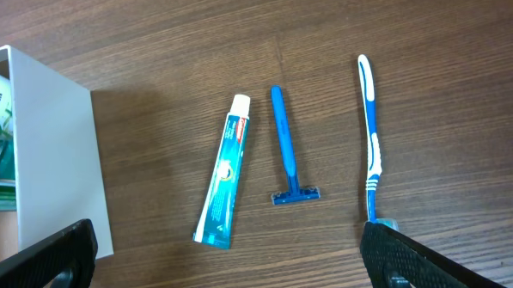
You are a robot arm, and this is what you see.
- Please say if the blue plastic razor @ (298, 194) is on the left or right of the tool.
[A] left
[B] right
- [B]
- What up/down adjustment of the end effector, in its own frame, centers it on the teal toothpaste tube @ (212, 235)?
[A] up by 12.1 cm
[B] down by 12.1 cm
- [B]
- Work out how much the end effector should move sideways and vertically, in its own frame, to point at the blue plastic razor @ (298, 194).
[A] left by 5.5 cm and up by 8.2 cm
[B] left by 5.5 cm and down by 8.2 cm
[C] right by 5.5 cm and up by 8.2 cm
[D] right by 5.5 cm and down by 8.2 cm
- [D]
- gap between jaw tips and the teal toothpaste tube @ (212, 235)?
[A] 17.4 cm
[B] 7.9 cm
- [A]
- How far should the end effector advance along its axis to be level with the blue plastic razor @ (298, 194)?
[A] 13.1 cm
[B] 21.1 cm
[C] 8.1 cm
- [A]
